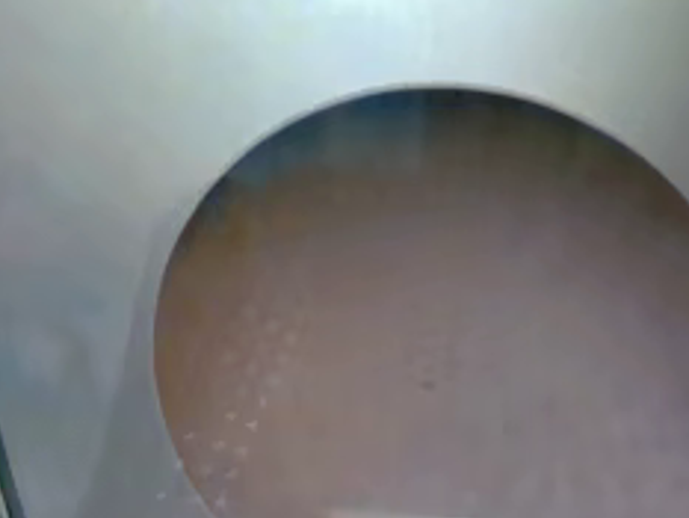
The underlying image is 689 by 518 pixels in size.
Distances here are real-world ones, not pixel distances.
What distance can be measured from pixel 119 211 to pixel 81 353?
0.54 inches

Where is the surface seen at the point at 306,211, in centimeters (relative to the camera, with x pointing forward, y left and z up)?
(7.9, 0.3, 0.4)

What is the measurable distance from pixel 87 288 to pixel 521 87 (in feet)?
0.130

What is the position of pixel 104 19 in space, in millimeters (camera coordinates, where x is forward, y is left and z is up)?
(76, 17, 17)

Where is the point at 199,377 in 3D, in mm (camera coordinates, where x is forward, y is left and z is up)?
(85, 12, -10)

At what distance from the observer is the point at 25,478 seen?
91 mm

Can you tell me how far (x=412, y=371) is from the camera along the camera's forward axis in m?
0.082

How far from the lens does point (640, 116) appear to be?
71 mm

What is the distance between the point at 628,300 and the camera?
0.076 metres

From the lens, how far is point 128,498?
0.090 meters

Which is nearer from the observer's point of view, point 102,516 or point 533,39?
point 533,39

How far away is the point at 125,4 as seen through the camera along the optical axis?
75 millimetres

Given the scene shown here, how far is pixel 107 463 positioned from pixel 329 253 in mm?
29

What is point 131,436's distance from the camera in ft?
0.289

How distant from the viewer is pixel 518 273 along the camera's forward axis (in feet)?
0.254

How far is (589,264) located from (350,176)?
20 millimetres

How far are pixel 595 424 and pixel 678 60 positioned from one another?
31mm

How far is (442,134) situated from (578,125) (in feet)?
0.034

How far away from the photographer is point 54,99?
3.10 inches
